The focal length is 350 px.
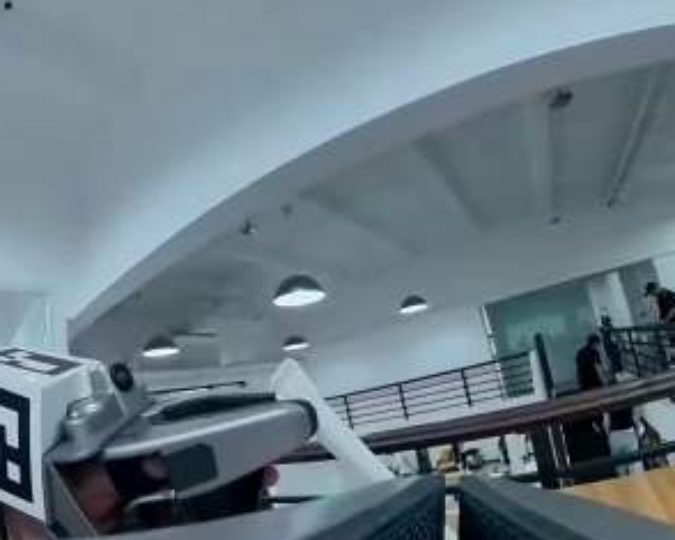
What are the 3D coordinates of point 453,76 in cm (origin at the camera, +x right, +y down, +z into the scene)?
(38.4, -73.4, 118.5)

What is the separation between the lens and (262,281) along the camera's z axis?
6882 mm

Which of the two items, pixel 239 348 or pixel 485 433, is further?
pixel 239 348

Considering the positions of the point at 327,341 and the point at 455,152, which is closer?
the point at 455,152

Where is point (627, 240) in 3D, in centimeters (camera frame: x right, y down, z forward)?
(498.6, -69.9, 469.3)

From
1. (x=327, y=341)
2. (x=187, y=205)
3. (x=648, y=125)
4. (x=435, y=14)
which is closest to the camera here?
(x=435, y=14)

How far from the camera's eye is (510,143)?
12.405ft

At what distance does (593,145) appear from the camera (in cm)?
369.9

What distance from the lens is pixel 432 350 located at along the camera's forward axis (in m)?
6.467

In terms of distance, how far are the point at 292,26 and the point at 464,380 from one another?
6.324 m

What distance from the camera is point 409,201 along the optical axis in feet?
16.292

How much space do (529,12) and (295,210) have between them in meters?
3.928

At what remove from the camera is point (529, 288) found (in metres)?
5.629

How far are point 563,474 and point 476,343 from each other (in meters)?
5.645

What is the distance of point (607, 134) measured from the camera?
3.452 m

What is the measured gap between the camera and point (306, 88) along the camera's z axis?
63.00 inches

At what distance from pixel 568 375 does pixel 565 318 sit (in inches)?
44.06

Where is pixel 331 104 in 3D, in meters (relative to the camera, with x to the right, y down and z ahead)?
(-0.051, -0.704, 1.487)

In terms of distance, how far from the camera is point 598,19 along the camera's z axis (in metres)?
0.906

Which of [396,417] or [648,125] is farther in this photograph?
[396,417]

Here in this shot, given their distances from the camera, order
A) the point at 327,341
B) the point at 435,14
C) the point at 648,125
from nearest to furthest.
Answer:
the point at 435,14 → the point at 648,125 → the point at 327,341

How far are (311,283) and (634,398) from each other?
3.243 metres

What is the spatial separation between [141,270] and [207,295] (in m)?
4.728
